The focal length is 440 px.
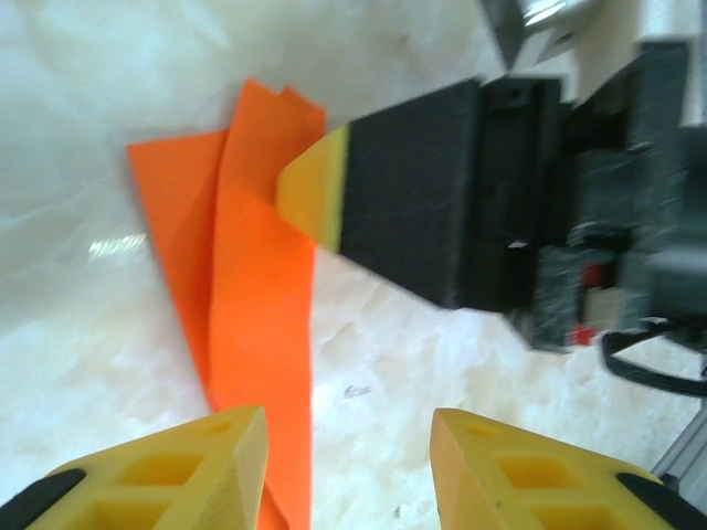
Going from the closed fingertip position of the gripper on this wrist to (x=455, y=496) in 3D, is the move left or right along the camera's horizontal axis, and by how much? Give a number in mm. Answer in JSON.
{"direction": "right", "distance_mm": 18}

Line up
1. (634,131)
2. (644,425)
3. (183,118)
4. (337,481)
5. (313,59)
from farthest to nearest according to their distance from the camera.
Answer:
1. (644,425)
2. (337,481)
3. (313,59)
4. (183,118)
5. (634,131)

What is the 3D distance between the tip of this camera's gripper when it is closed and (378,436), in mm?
114

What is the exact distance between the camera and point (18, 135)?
11.5 cm

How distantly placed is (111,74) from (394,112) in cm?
8.7

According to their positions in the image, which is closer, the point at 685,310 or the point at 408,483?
the point at 685,310

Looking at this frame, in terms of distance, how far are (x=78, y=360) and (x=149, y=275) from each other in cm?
3.2

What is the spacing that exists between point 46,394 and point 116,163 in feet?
0.229

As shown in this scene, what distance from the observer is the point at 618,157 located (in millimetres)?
80

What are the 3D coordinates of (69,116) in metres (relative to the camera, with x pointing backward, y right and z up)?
(-0.121, -0.078, 0.043)

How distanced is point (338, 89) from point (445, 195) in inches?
3.77

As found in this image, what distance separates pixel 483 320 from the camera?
236 millimetres

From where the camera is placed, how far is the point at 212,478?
0.062 m

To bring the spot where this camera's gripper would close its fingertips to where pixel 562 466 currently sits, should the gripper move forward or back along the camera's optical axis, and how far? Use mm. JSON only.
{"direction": "back", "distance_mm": 26}

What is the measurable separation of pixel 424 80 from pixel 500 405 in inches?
7.21

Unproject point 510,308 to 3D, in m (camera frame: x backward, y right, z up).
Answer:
(-0.099, 0.038, -0.009)

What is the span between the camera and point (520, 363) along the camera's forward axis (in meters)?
0.261

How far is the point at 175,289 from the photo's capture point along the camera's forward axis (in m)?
0.140

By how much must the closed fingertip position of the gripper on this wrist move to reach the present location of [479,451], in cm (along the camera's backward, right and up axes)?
(2.3, 2.1, 0.5)

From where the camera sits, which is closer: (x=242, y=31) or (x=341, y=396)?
(x=242, y=31)

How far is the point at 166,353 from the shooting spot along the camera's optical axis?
142 millimetres

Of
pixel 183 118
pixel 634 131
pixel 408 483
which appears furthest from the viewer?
pixel 408 483

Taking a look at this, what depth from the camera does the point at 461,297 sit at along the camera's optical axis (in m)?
0.101

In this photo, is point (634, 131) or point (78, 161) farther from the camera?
point (78, 161)

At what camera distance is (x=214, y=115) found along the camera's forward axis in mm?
145

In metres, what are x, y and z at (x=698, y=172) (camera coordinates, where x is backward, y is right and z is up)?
(-0.087, 0.071, 0.019)

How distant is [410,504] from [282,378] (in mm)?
105
